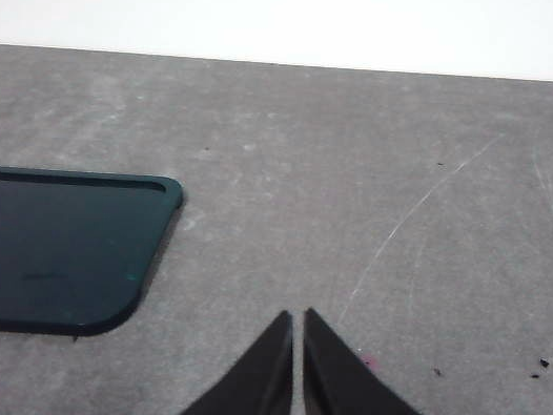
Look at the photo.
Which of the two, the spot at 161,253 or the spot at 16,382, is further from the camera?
The spot at 161,253 is more distant.
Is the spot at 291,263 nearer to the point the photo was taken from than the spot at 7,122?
Yes
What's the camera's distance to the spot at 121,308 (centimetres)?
About 27.3 cm from the camera.
